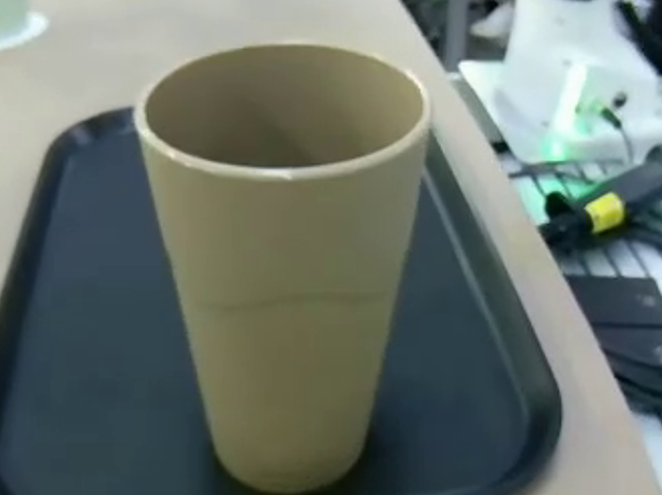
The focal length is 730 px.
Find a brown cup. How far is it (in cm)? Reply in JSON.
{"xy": [286, 262], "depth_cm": 19.5}
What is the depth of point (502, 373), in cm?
32.8
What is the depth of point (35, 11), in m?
0.76
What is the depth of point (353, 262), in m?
0.20
